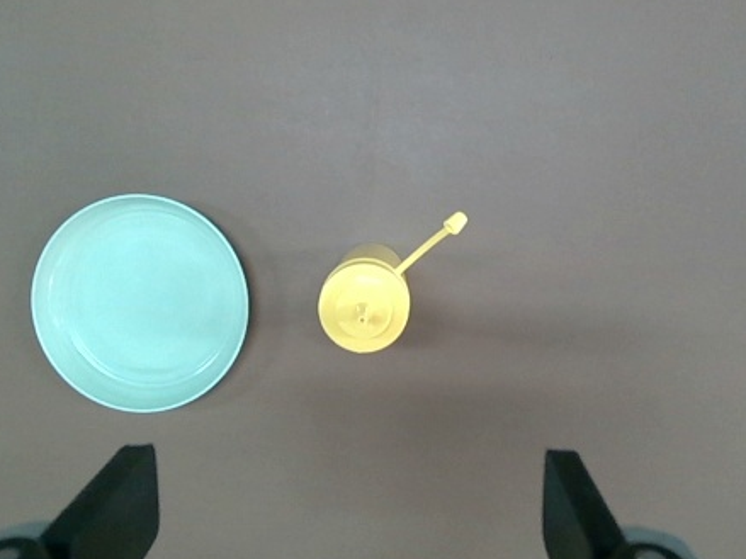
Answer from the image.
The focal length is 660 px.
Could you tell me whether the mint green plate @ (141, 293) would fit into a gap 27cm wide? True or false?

true

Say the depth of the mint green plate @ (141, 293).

23.9in

